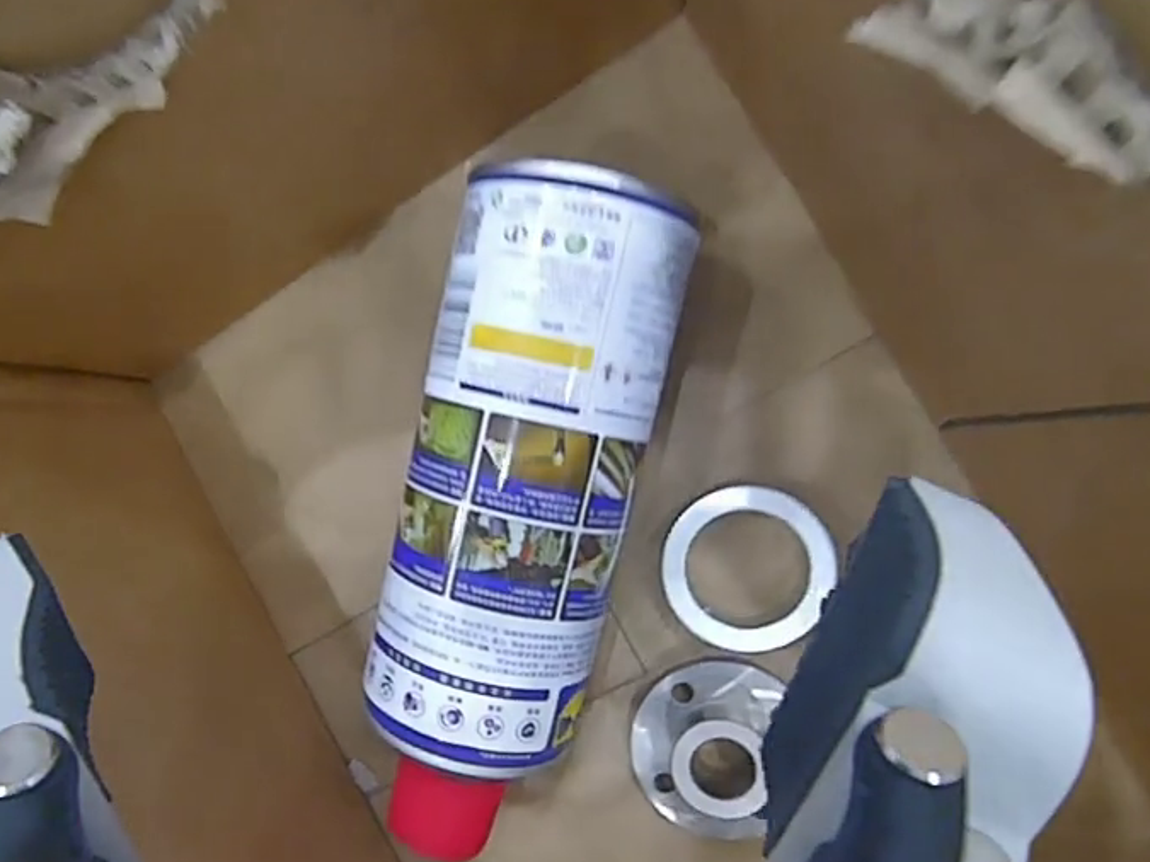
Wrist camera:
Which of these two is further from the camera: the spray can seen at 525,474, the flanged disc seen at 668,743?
flanged disc
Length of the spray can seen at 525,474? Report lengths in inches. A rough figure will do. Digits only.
8
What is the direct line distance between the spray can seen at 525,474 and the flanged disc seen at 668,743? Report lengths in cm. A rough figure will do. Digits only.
11
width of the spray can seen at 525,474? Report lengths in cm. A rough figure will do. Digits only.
6
